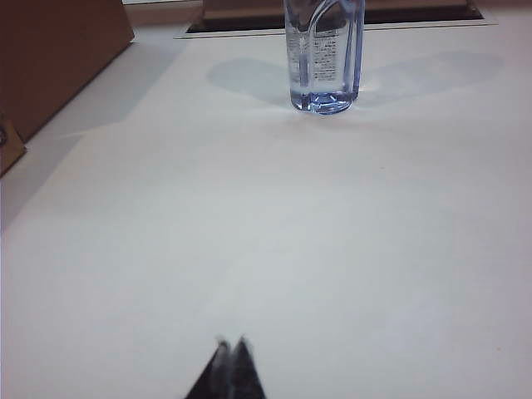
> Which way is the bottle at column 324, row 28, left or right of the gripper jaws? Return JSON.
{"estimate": "right"}
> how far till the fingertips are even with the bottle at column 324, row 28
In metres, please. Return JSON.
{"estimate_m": 0.248}
